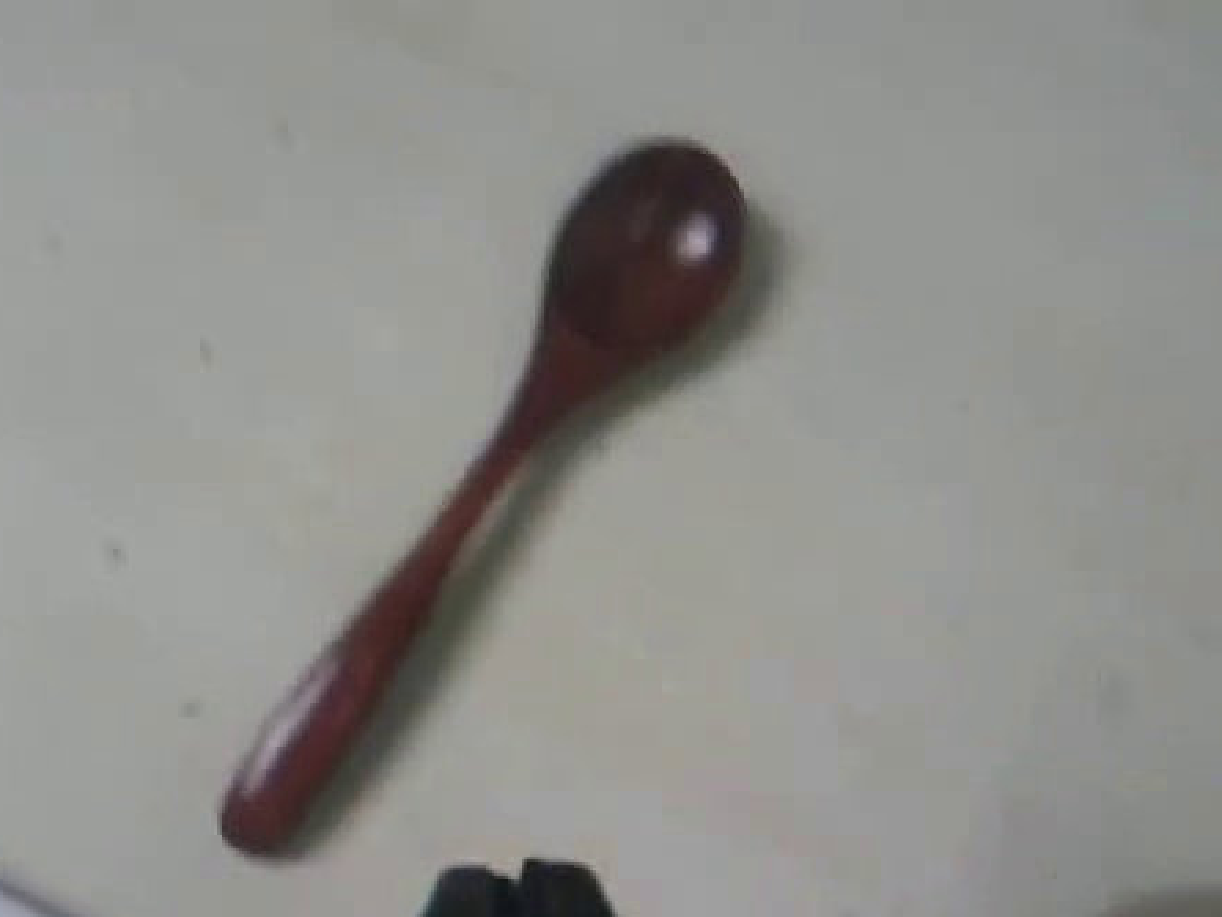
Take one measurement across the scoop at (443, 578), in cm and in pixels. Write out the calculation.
Actual size ≈ 17.8 cm
Edges: (267, 855), (712, 156)
Apparent size = sqrt((712 - 267)^2 + (855 - 156)^2) = 829 px
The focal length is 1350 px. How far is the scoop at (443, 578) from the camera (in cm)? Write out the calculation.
Depth = focal length * actual size / apparent size = 1350 * 17.8 / 829 = 29.0 cm
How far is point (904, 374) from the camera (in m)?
0.315
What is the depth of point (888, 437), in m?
0.311
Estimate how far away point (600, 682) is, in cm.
28.9
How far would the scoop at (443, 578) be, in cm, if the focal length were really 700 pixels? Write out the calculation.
Depth = focal length * actual size / apparent size = 700 * 17.8 / 829 = 15.0 cm
